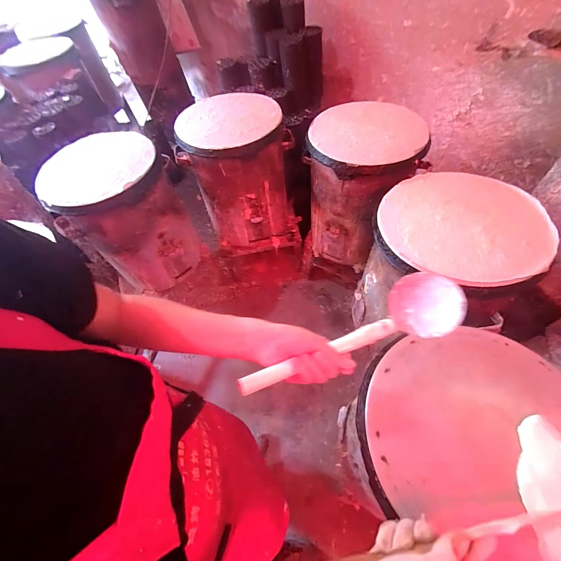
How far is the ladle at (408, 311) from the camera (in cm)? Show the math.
Opposite edges: (237, 380), (466, 310)
Real span: about 32.8 cm
Apparent span = sqrt((466 - 237)^2 + (380 - 310)^2) = 239 px
Focal length: about 280 px
Depth = focal length * real span / apparent span = 280 * 32.8 / 239 = 38.4 cm
